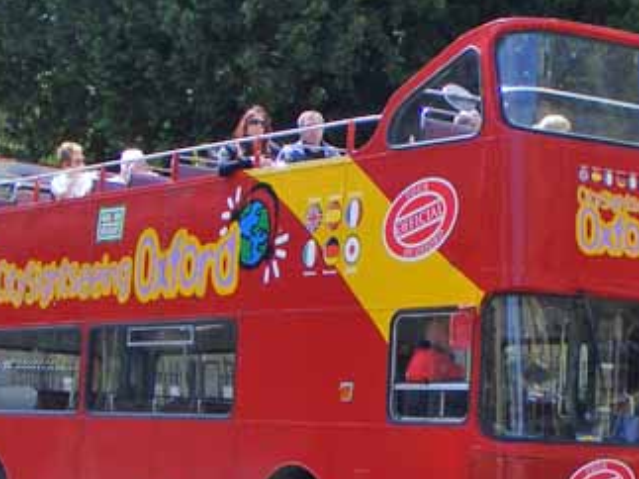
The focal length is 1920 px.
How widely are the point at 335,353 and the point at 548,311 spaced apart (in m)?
2.03

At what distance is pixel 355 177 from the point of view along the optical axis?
563 inches

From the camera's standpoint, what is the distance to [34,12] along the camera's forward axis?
23.2 metres

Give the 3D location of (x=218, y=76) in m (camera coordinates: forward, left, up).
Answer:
(21.95, 1.15, 1.86)

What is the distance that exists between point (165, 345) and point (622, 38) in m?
4.99

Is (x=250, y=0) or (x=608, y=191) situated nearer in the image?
(x=608, y=191)

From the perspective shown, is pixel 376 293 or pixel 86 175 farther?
pixel 86 175

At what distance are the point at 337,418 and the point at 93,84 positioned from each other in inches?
382

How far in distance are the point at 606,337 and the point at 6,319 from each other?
25.1ft

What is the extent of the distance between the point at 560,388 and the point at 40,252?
700 centimetres

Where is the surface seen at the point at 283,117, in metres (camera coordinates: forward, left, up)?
(22.37, 0.41, 1.42)

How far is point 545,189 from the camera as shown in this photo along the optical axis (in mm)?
12903

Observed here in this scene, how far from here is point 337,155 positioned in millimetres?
14782

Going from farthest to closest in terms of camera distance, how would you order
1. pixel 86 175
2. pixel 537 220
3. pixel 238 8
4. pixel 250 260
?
pixel 238 8 → pixel 86 175 → pixel 250 260 → pixel 537 220

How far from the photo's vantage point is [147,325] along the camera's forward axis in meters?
16.6

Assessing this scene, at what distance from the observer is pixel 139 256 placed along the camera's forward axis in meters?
16.8

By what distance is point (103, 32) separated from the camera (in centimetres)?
2239

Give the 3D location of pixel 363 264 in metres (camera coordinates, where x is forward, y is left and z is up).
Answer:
(14.11, -0.32, -0.18)

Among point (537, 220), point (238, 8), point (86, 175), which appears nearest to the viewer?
point (537, 220)

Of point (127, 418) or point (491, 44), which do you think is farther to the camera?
point (127, 418)

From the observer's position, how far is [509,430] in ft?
41.9

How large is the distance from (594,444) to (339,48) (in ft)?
29.7

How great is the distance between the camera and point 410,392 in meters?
13.5
